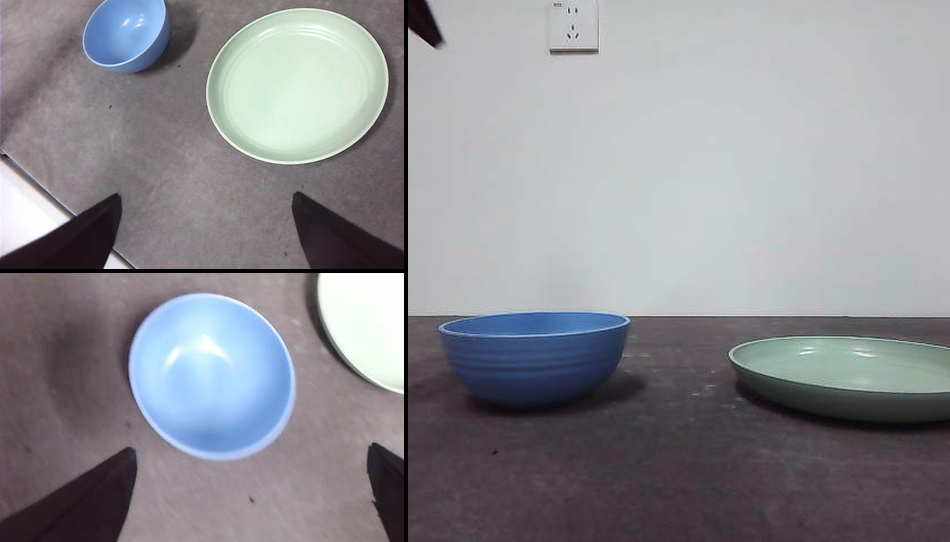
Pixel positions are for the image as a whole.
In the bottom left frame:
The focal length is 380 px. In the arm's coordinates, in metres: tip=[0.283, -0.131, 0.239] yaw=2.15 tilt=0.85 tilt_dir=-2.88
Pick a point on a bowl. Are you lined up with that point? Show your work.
Bowl: at (212, 375)
Going straight down, the gripper lands at: (168, 510)
Gap right in the picture ≈ 0.027 m
Gap up in the picture ≈ 0.115 m
Picture right, in the arm's axes = (cos(yaw), sin(yaw)) = (cos(2.15), sin(2.15)) = (-0.547, 0.837)
Picture up, in the arm's axes = (-sin(yaw), cos(yaw)) = (-0.837, -0.547)
Move = gap right · picture right + gap up · picture up = 0.027 · (-0.547, 0.837) + 0.115 · (-0.837, -0.547) = (-0.111, -0.040) m
Target = tip + move = (0.283, -0.131) + (-0.111, -0.040) = (0.172, -0.171) m
Distance to move = √((-0.111)² + (-0.040)²) = 0.118 m
Lined up (within 0.02 m)? 0.118 ≥ 0.02, so no
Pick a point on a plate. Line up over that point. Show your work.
Plate: at (390, 314)
Going straight down, the gripper lands at: (168, 510)
Gap right in the picture ≈ 0.248 m
Gap up in the picture ≈ 0.230 m
Picture right, in the arm's axes = (cos(yaw), sin(yaw)) = (cos(2.15), sin(2.15)) = (-0.547, 0.837)
Picture up, in the arm's axes = (-sin(yaw), cos(yaw)) = (-0.837, -0.547)
Move = gap right · picture right + gap up · picture up = 0.248 · (-0.547, 0.837) + 0.230 · (-0.837, -0.547) = (-0.328, 0.082) m
Target = tip + move = (0.283, -0.131) + (-0.328, 0.082) = (-0.045, -0.049) m
Distance to move = √((-0.328)² + 0.082²) = 0.338 m
Already lined up (within 0.02 m)? 0.338 ≥ 0.02, so no
